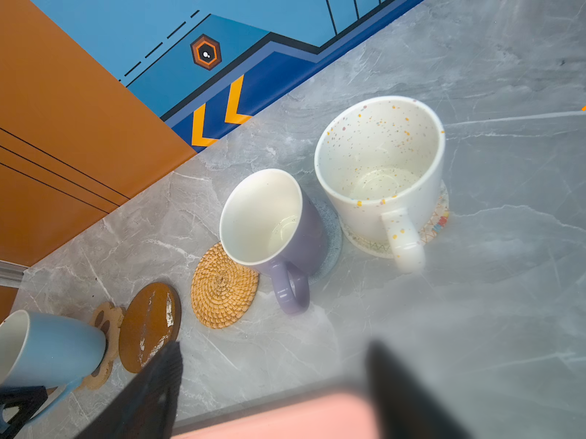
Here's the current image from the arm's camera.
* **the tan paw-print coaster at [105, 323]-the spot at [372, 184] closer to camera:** The spot at [372, 184].
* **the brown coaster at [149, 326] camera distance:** 0.329 m.
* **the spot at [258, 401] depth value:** 0.248 m.
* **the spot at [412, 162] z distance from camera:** 0.243 m.
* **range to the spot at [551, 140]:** 0.231 m.
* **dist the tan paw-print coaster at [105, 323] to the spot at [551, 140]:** 0.588 m.
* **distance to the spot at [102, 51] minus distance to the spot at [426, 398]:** 0.257 m.
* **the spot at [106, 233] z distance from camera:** 0.495 m.
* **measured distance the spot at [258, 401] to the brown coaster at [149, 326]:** 0.184 m.
